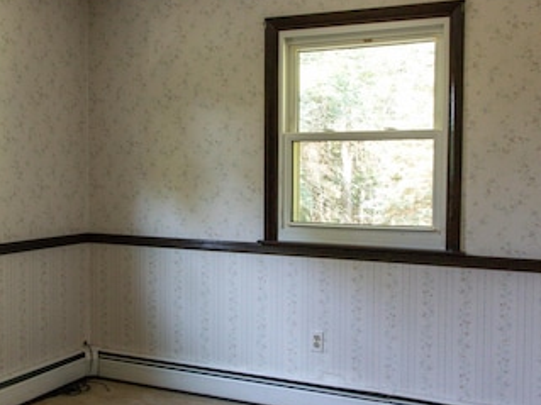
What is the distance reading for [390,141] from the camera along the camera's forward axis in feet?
12.6

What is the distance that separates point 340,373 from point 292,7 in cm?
207

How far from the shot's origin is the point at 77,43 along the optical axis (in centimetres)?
443

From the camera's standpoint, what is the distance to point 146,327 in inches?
175

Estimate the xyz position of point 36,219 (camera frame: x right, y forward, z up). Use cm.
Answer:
(-140, 412, -10)

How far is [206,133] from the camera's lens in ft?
13.9

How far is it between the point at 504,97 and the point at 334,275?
1271mm

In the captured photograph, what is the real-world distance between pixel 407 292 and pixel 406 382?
48 cm

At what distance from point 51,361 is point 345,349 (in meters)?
1.79

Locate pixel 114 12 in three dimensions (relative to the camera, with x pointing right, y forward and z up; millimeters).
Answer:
(-1001, 4446, 1216)

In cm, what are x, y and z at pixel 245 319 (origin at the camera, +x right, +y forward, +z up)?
(-16, 419, -70)

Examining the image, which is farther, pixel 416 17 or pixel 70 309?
pixel 70 309

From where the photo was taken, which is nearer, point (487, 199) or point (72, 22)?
point (487, 199)

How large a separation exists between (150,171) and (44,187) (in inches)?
25.7

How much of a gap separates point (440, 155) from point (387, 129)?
0.31m

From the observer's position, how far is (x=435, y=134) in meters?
3.73

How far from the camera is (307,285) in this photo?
4.01 meters

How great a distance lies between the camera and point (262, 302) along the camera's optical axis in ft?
13.6

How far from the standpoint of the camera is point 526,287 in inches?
141

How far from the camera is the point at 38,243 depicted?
4110 mm
